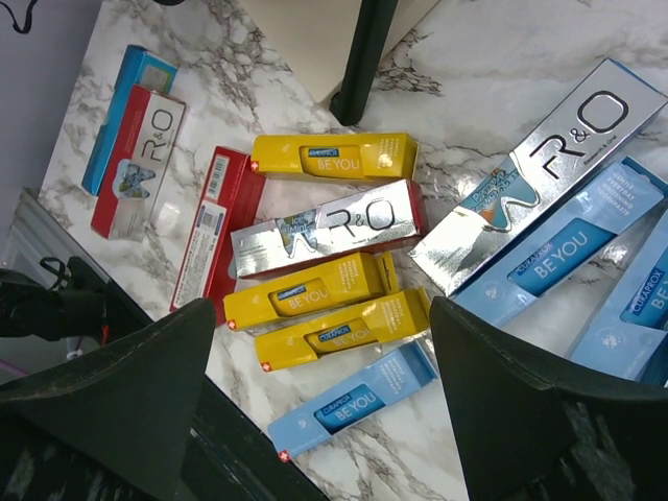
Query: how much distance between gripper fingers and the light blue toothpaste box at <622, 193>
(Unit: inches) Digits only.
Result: 9.0
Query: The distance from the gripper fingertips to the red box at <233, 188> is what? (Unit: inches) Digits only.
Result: 11.4
